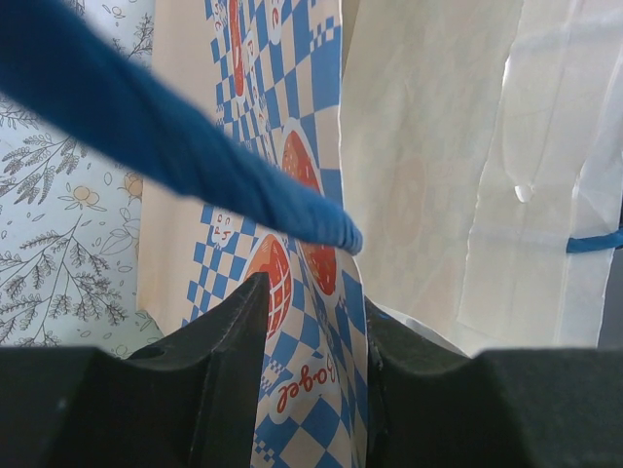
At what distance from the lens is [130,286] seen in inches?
11.93

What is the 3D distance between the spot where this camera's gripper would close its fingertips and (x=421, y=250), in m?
0.300

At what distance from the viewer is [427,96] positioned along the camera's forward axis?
0.409 meters

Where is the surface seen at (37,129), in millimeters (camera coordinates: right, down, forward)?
(-191, -78, 271)

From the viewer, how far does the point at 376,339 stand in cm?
8.4

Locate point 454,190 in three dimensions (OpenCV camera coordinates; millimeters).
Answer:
(171, -53, 433)

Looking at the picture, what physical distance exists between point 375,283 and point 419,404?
357 mm

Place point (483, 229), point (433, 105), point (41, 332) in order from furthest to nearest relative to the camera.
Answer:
point (483, 229) > point (433, 105) > point (41, 332)

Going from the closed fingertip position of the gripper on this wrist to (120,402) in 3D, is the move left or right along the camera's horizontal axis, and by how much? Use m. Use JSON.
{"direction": "left", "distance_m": 0.016}

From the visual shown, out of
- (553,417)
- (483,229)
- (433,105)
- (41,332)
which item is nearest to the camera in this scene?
(553,417)

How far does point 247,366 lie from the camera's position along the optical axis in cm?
9.1

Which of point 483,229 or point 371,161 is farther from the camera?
point 483,229

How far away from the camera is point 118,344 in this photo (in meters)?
0.302

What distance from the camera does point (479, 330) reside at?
1.519 ft

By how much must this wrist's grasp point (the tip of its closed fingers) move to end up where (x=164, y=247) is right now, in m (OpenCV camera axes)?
(-0.109, -0.010, 0.155)

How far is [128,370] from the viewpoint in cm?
3.8

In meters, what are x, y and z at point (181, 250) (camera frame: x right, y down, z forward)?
(-0.093, 0.009, 0.289)

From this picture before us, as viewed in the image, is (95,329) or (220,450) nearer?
(220,450)

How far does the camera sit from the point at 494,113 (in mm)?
451

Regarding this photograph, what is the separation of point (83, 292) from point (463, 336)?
0.403m

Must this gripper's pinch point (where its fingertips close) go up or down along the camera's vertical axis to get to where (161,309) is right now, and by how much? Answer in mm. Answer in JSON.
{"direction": "down", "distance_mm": 40}

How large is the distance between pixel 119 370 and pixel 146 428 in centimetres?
1.1

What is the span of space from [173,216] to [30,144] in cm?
11.0

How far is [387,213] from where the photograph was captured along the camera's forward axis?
1.305 feet

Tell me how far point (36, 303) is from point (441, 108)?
420 mm

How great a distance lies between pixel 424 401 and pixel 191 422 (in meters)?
0.034

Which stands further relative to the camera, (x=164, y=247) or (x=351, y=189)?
(x=351, y=189)
